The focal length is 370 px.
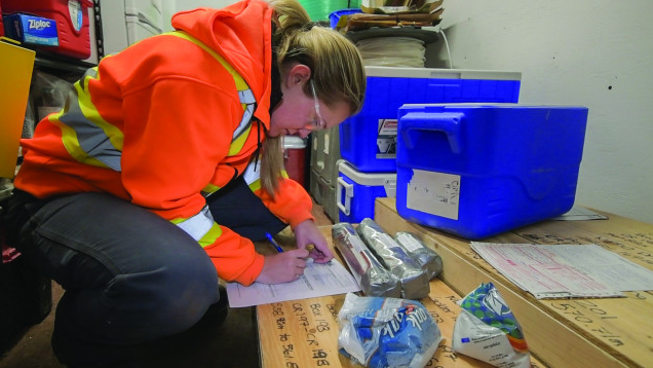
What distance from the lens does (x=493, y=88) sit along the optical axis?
111 centimetres

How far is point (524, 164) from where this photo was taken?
0.69 meters

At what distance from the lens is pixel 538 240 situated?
0.71 metres

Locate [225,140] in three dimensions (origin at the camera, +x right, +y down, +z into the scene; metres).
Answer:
(-0.16, -0.07, 0.59)

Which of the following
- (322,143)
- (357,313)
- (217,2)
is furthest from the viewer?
(217,2)

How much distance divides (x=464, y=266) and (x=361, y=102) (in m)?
0.35

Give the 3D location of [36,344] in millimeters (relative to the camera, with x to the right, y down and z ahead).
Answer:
(-655, 363, 835)

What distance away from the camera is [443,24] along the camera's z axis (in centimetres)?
159

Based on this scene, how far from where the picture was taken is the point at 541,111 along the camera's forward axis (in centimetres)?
68

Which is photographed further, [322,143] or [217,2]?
[217,2]

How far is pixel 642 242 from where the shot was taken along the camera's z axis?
2.29ft

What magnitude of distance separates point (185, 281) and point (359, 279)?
0.96ft

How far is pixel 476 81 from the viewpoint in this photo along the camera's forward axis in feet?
3.62

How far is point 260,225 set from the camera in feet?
3.07

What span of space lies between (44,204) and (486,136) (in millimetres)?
776

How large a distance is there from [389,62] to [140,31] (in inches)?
42.0

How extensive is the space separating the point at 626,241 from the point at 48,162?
3.46ft

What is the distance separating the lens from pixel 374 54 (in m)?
1.35

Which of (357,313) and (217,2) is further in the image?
(217,2)

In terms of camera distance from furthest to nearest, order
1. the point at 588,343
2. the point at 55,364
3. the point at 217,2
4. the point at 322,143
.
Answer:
the point at 217,2, the point at 322,143, the point at 55,364, the point at 588,343

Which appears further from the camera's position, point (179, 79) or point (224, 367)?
point (224, 367)

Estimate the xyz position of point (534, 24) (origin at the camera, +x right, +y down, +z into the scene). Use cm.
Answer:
(61, -47, 108)

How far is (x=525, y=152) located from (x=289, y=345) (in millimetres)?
530
